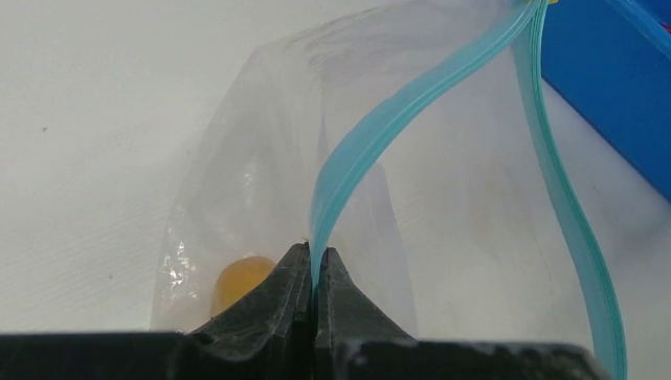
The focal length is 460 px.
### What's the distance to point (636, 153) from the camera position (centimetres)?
~48.1 cm.

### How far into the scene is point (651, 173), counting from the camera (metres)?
~0.483 m.

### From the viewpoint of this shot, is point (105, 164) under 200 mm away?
No.

